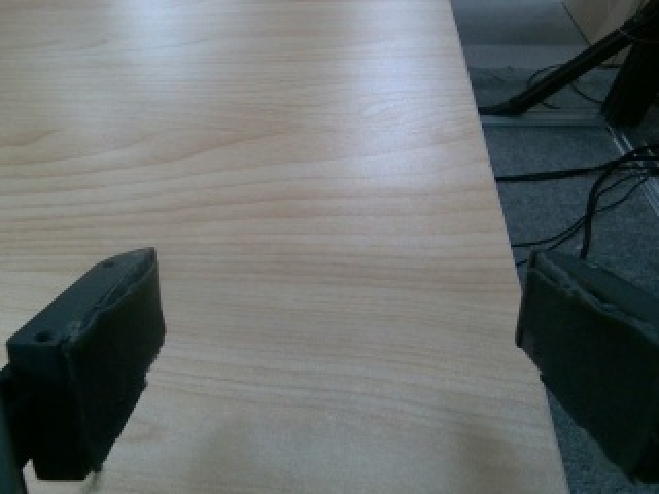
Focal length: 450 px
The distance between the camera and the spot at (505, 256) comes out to one hundred fifty-seven millimetres.
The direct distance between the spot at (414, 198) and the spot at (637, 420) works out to one hundred sixteen millimetres.
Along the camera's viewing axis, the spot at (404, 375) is one hundred twenty-eight millimetres out.
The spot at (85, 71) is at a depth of two hundred fifty-one millimetres.
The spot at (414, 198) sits one hundred seventy-six millimetres from the camera.
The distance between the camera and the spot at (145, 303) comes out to eighty-five millimetres.
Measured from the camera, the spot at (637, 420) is seventy millimetres away.
